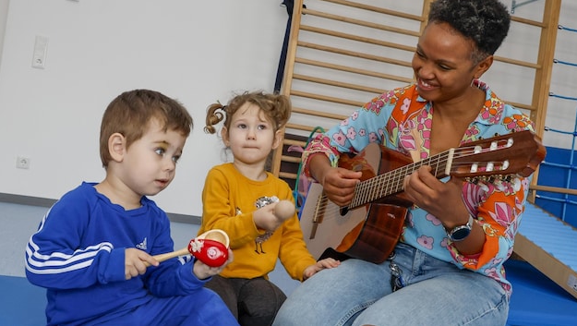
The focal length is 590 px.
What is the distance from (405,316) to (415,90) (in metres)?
0.65

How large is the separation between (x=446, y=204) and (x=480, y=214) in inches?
8.6

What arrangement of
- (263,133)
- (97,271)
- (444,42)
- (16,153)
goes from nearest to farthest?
1. (97,271)
2. (444,42)
3. (263,133)
4. (16,153)

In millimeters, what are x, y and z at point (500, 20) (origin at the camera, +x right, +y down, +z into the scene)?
(520, -348, 1441)

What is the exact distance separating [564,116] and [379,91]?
149 cm

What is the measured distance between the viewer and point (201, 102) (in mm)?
4118

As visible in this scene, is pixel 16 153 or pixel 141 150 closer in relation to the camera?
pixel 141 150

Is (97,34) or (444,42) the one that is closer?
(444,42)

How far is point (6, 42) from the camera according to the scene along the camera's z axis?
3.83 metres

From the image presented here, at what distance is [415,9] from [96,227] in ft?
11.7

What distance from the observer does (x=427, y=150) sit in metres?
1.49

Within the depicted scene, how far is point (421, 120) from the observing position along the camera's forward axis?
154 centimetres

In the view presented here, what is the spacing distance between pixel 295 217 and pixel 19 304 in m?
0.79

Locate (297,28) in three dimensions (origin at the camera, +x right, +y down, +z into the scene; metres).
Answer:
(0.06, -0.88, 3.84)

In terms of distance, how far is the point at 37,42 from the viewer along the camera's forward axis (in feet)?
12.7

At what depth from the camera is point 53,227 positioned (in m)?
1.21

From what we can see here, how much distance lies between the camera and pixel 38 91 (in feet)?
12.8

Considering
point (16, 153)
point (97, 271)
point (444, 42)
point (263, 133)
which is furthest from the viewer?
point (16, 153)

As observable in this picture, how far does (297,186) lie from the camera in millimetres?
3695

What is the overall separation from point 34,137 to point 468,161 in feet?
11.2

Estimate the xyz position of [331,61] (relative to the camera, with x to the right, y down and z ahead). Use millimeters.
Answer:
(309, -724, 4196)

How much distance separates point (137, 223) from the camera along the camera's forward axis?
1334 mm

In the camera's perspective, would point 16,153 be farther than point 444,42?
Yes
